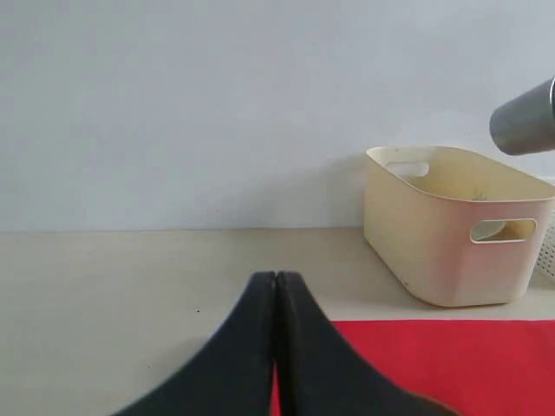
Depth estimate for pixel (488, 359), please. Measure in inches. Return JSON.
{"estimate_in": 16.4}
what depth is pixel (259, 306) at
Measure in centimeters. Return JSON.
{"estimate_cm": 9.4}
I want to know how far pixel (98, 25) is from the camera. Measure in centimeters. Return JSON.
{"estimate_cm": 57.9}
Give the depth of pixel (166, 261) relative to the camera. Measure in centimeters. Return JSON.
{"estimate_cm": 60.2}
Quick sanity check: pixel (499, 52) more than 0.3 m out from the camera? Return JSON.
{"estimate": true}
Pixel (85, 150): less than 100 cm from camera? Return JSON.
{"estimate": true}
